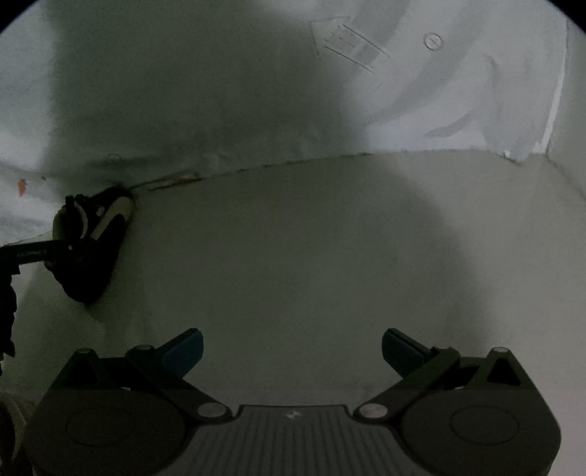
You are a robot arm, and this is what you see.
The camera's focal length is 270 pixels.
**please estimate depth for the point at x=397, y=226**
Approximately 229 millimeters

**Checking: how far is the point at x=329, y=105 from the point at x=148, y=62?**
Approximately 277 millimeters

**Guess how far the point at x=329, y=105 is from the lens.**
Approximately 353 millimeters

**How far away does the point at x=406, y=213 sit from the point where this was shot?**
Approximately 238 millimeters

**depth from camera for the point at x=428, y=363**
Approximately 76 millimeters

